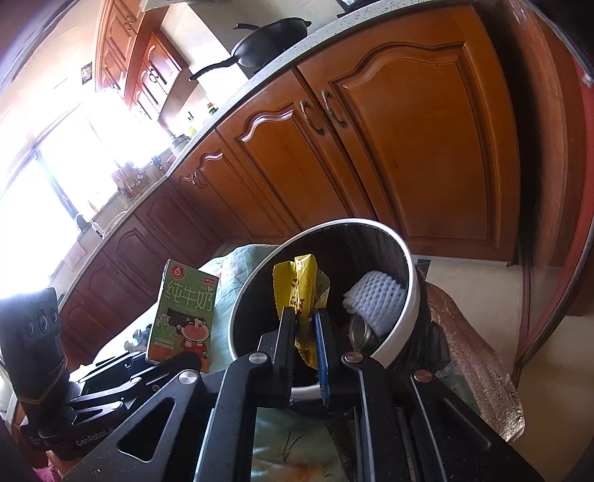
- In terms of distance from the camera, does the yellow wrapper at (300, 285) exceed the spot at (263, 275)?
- No
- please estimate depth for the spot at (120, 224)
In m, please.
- Approx. 1.114 metres
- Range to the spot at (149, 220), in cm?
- Approx. 124.4 centimetres
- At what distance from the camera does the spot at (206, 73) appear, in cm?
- Approx. 81.8 centimetres
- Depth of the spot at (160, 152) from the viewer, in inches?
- Approx. 58.4 inches
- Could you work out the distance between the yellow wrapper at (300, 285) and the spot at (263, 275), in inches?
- Approx. 6.2 inches
